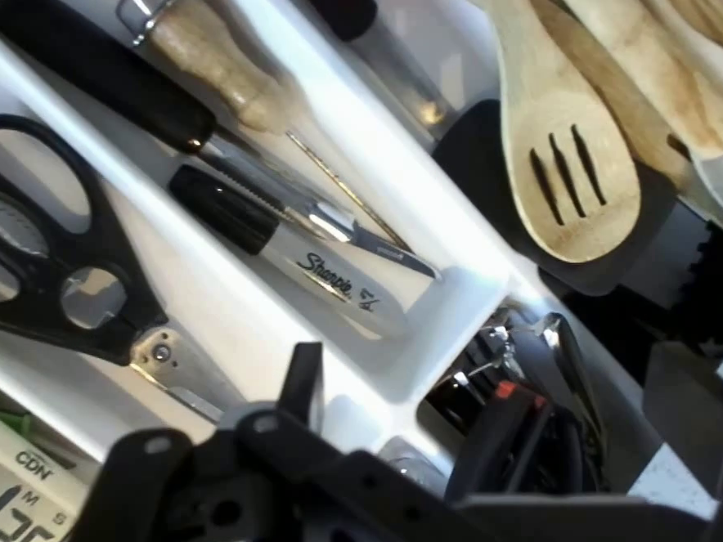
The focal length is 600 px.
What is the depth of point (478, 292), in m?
0.307
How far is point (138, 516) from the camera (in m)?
0.090
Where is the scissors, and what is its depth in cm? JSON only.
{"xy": [132, 340], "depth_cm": 26.9}
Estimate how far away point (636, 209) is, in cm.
28.5
